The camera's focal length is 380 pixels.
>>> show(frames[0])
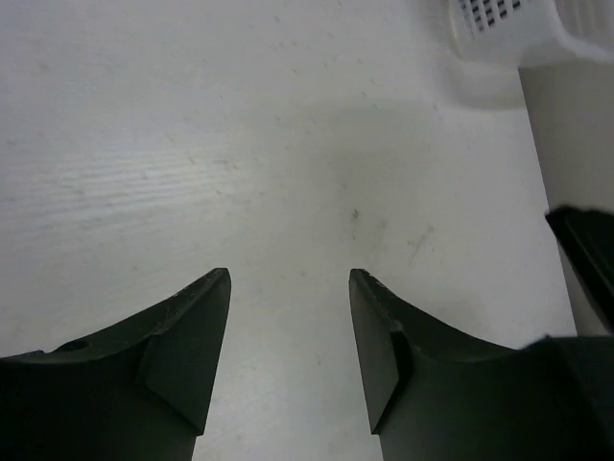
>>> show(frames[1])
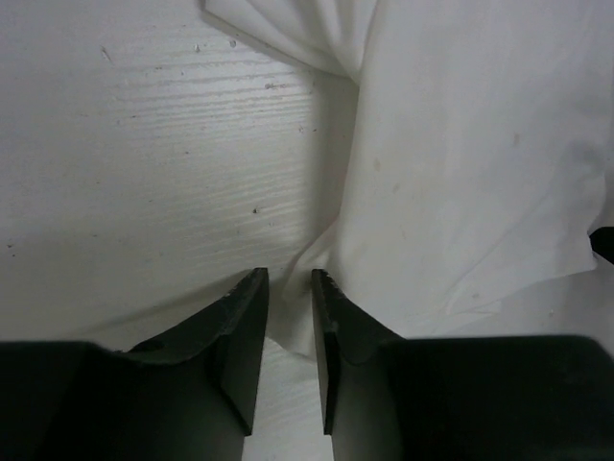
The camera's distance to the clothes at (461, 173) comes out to 18.2 cm.
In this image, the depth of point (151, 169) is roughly 13.2 cm.
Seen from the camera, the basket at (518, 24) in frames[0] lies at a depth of 35.6 cm.
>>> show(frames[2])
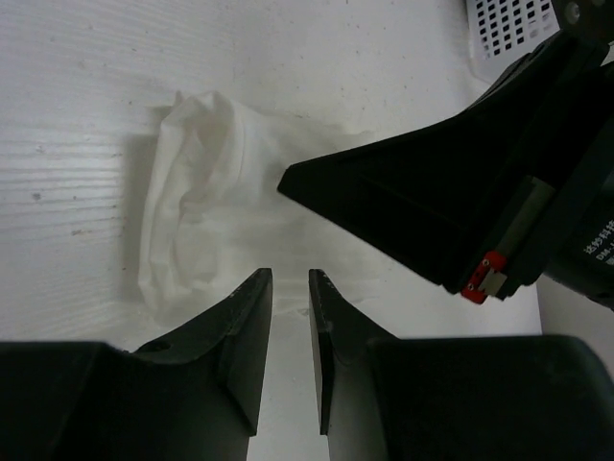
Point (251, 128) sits 22.0 cm from the camera.
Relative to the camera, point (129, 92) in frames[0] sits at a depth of 20.9 cm.
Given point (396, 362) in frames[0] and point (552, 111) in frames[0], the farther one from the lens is point (552, 111) in frames[0].
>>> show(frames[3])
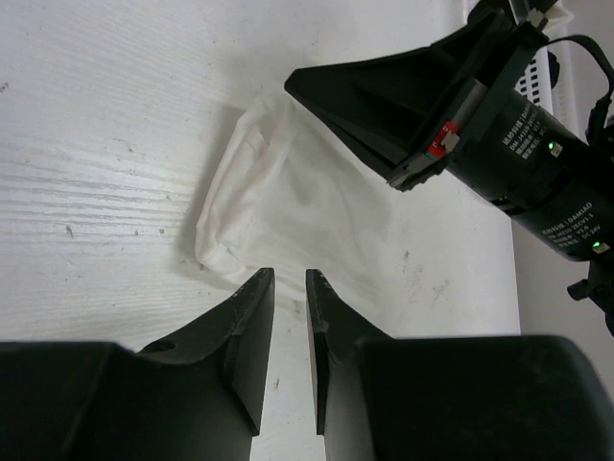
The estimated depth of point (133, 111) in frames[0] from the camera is 20.9 cm.
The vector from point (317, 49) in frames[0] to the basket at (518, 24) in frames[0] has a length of 21.2 cm.
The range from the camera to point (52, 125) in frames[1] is 11.8 cm.
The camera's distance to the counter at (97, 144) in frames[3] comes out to 18.0 cm.
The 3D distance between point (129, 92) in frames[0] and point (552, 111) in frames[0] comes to 58.5 cm.
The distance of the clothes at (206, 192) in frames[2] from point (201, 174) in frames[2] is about 1.0 cm.
